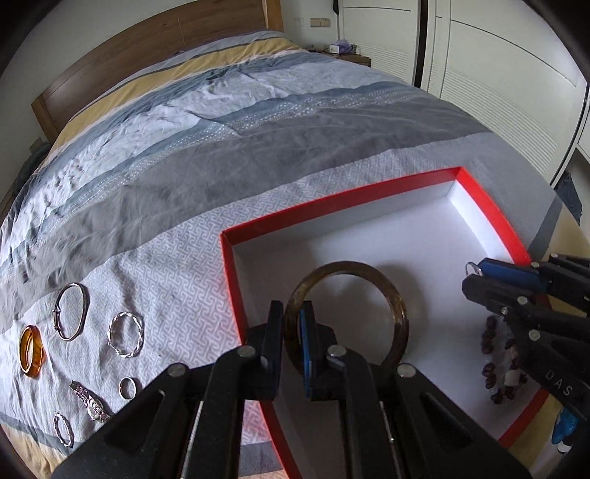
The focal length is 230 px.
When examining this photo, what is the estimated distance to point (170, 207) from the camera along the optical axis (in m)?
0.206

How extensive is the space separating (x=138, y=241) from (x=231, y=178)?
4.50 inches

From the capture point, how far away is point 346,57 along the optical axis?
1.068 meters

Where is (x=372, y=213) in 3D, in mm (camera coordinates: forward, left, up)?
(163, -61, 26)

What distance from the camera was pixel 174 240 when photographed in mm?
181

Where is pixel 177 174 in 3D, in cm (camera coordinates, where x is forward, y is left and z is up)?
(24.0, 13.8, 8.9)

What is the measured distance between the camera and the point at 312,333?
0.293 feet

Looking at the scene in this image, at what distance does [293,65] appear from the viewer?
56.8cm

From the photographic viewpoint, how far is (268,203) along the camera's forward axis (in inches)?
7.50

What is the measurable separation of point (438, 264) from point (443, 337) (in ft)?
0.184

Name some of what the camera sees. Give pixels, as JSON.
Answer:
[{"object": "orange bangle", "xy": [31, 352]}, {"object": "dark amber bangle", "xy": [398, 313]}, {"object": "twisted silver hoop", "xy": [125, 334]}, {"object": "watch", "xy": [90, 402]}, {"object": "dark bead bracelet", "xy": [491, 368]}, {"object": "silver bangle", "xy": [72, 311]}]

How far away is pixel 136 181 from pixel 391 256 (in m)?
0.320

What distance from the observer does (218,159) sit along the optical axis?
0.242 metres

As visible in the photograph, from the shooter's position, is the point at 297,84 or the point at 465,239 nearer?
the point at 465,239

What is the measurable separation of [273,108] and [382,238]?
0.965 ft

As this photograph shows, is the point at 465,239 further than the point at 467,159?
No

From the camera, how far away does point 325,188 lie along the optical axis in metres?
0.195

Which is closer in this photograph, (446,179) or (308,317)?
(308,317)
